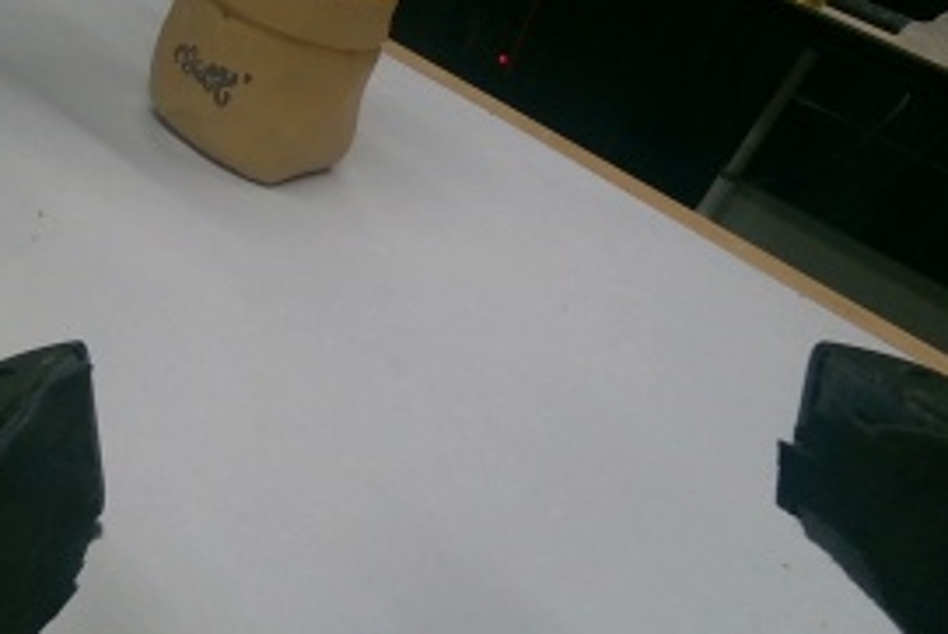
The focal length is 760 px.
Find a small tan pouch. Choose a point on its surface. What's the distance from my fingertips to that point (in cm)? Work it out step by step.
Where the fingertips would meet: at (439, 366), depth ≈ 11.2 cm
Small tan pouch: at (271, 68), depth ≈ 26.7 cm
Ahead = object depth - fingertip depth = 26.7 - 11.2 = 15.5 cm
Right of the fingertips ≈ -4.7 cm
Down from the fingertips ≈ -9.6 cm
Distance = √(ahead² + right² + down²) = √(15.5² + (-4.7)² + (-9.6)²) = 18.8 cm
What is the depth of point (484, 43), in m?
1.767
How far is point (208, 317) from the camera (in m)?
0.220
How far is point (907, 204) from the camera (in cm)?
145.1
